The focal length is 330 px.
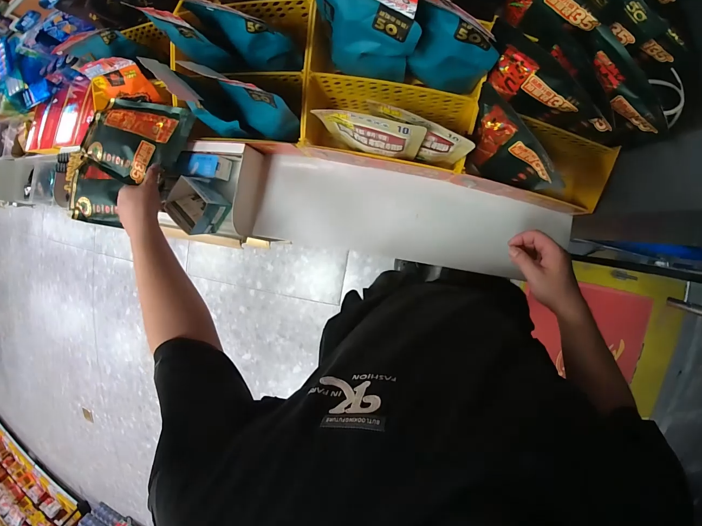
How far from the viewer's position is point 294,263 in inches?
57.14

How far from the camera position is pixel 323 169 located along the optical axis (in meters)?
0.590

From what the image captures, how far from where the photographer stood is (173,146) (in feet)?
1.590

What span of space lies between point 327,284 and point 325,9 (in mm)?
1179

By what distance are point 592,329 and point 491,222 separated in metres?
0.274

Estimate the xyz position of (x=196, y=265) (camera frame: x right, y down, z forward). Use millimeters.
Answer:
(-765, 8, 1519)

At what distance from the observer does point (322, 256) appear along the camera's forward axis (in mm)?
1419

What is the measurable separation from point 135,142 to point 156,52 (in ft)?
0.662

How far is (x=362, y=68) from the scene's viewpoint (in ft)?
1.404

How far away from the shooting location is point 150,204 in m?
0.408

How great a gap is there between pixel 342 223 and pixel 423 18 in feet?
1.235

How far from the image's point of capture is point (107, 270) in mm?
1546

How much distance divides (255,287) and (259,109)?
1130 millimetres

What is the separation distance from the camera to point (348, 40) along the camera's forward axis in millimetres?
352

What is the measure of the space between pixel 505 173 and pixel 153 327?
0.541 metres

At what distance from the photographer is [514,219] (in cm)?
55.1

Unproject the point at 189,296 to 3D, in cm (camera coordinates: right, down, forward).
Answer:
(-20.8, 4.2, 39.0)

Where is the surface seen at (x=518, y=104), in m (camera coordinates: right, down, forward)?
(0.222, -0.219, 0.372)
